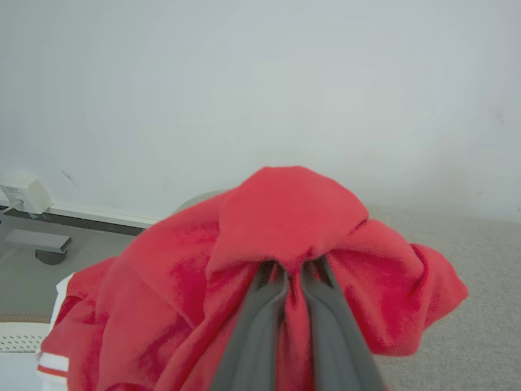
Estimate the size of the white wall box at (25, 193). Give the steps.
Real size ≈ 12.4 cm
Endpoints: (12, 171), (38, 214)
Size in the image = sqrt((38 - 12)^2 + (214 - 171)^2) = 50 px
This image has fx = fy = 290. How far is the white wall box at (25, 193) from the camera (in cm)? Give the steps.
Depth = focal length * real size / size in the image = 290 * 12.4 / 50 = 71.9 cm
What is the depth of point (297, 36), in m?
0.418
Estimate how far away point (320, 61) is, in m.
0.433
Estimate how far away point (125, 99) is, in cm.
52.3
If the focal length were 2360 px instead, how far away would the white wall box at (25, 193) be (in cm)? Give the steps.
Depth = focal length * real size / size in the image = 2360 * 12.4 / 50 = 585.3 cm
